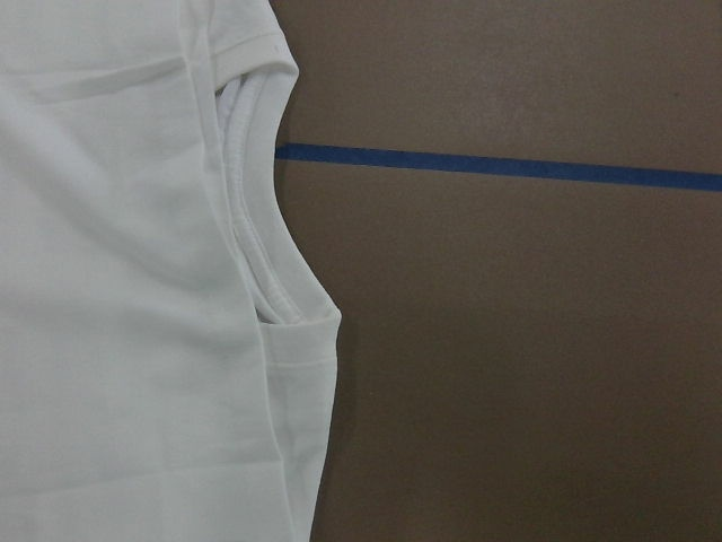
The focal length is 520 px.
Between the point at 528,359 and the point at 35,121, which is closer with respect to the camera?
the point at 528,359

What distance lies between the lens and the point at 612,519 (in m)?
0.259

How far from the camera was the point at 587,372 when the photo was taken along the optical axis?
0.272 m

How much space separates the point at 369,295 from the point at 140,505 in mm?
156

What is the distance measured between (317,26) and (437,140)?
101 millimetres

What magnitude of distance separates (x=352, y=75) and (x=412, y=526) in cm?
24.8

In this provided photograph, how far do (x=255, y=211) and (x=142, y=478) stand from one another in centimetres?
14.8

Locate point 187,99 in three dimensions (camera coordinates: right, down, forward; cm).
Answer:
(-10.0, -9.7, 30.0)

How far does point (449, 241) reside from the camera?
0.286m

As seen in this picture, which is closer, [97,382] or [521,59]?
[97,382]

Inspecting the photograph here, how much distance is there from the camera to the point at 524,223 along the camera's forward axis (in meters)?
0.287

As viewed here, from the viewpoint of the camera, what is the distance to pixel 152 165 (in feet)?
0.954

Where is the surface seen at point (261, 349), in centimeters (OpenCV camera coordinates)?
(-5.3, 4.2, 27.1)

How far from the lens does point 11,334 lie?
27.5 centimetres

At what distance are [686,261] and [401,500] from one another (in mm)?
198

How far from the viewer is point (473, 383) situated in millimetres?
272

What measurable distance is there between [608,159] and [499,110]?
0.067 meters

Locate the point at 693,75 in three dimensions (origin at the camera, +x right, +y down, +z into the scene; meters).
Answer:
(0.193, -0.113, 0.303)

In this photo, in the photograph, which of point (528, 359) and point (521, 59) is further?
point (521, 59)

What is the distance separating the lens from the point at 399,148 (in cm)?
29.6

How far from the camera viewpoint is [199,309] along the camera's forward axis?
0.903 ft
